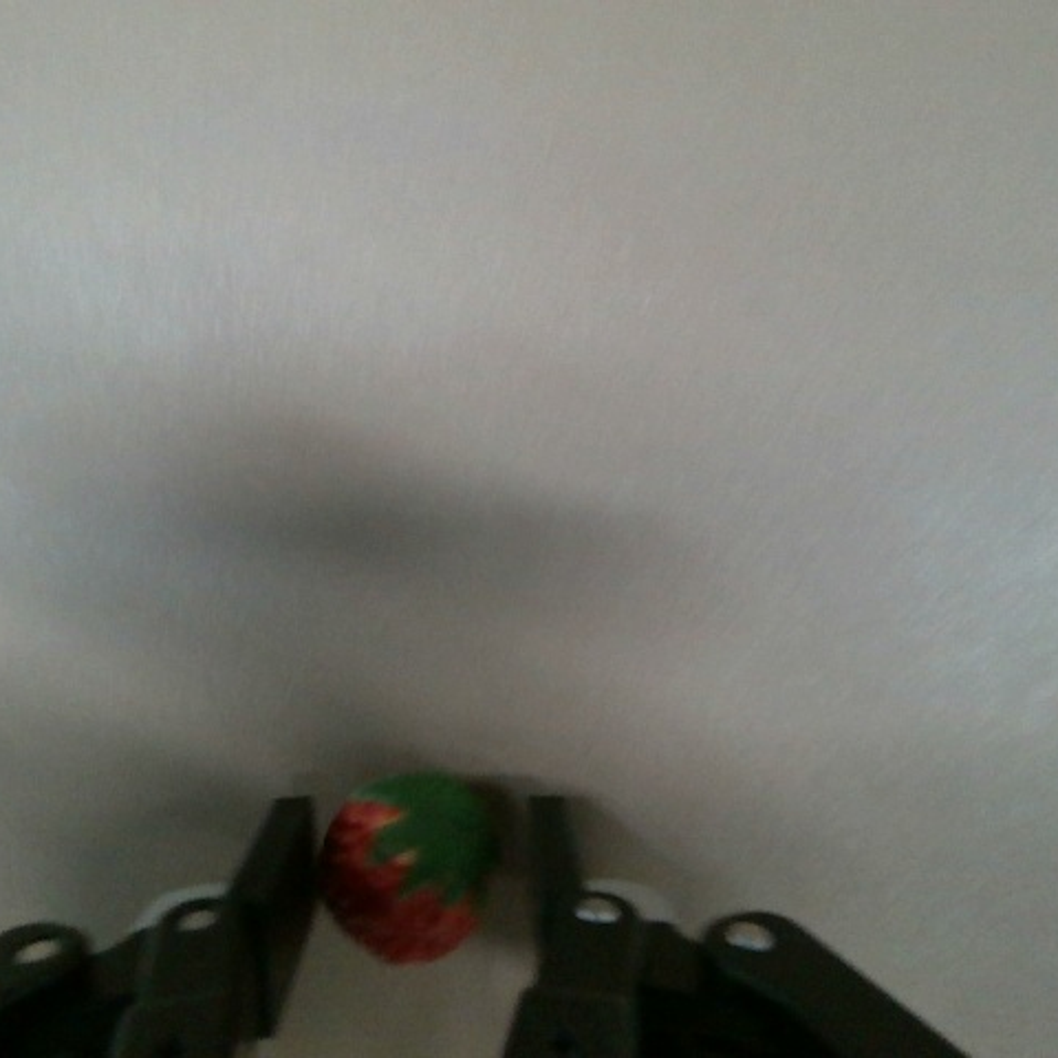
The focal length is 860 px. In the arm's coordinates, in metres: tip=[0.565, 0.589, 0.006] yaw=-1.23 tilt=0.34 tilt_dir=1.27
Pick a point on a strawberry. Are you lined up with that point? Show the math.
Strawberry: pixel (408, 847)
Spot straight below the gripper: (418, 842)
Gap right in the picture ≈ 0.008 m
Gap up in the picture ≈ 0.007 m
Picture right, in the arm's axes = (cos(yaw), sin(yaw)) = (cos(-1.23), sin(-1.23)) = (0.334, -0.942)
Picture up, in the arm's axes = (-sin(yaw), cos(yaw)) = (0.942, 0.334)
Move = gap right × picture right + gap up × picture up = 0.008 × (0.334, -0.942) + 0.007 × (0.942, 0.334) = (0.009, -0.005) m
Target = tip + move = (0.565, 0.589) + (0.009, -0.005) = (0.574, 0.584) m
Distance to move = √(0.009² + (-0.005)²) = 0.010 m
Lined up (within 0.02 m)? 0.010 < 0.02, so yes
